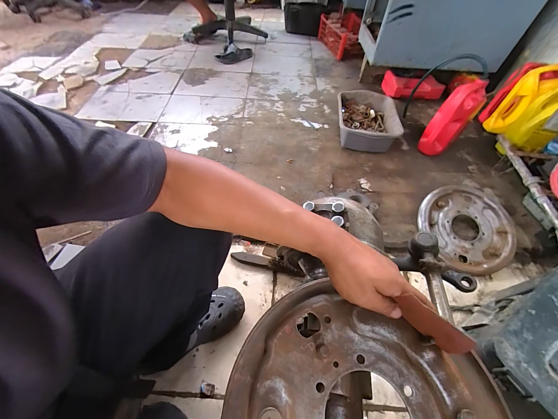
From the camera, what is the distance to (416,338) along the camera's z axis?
0.945ft

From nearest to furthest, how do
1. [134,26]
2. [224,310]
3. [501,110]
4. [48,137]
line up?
[48,137]
[224,310]
[501,110]
[134,26]

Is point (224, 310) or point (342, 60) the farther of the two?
point (342, 60)

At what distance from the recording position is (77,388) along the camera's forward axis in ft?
0.870

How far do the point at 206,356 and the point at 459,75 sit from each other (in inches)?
60.15

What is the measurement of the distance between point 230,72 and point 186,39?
1.299 ft

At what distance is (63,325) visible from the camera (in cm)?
22.3

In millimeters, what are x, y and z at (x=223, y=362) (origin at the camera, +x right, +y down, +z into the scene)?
(-137, 376, 582)

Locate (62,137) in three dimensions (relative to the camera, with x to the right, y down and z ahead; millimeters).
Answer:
(-172, -57, 187)

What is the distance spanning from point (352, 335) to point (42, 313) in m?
0.316

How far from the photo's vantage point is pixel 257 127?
3.610 feet

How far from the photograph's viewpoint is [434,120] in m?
0.941

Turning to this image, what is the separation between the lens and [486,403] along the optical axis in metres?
0.267

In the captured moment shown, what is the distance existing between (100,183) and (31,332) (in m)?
0.132

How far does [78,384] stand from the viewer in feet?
0.874

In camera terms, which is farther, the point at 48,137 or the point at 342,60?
the point at 342,60

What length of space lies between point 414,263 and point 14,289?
51.4 centimetres

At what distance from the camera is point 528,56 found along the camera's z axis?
100.0 cm

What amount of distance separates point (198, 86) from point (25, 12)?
1143 millimetres

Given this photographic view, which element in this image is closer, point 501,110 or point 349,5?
point 501,110

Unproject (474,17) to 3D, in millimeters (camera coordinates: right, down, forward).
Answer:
(744, -729, 900)

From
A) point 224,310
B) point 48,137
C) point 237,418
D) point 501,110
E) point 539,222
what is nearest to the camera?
point 48,137

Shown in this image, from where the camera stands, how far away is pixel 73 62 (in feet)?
4.134
